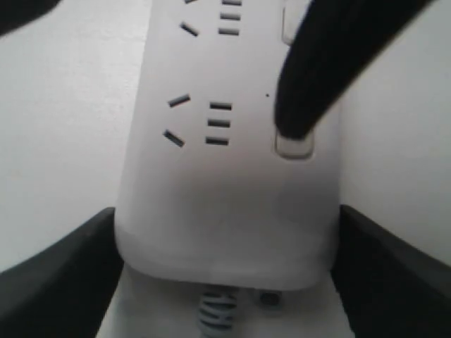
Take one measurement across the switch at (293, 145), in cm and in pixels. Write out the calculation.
Actual span ≈ 1.3 cm
Opposite edges: (274, 145), (313, 145)
Span in the image = 313 − 274 = 39 px
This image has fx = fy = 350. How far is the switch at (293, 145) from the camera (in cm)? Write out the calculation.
Distance from the camera = focal length × actual span / span in the image = 350 × 1.3 / 39 = 11.7 cm
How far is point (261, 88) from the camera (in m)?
0.117
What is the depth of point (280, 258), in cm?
10.4
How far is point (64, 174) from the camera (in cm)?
14.4
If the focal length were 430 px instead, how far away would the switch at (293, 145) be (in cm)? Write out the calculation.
Distance from the camera = focal length × actual span / span in the image = 430 × 1.3 / 39 = 14.3 cm
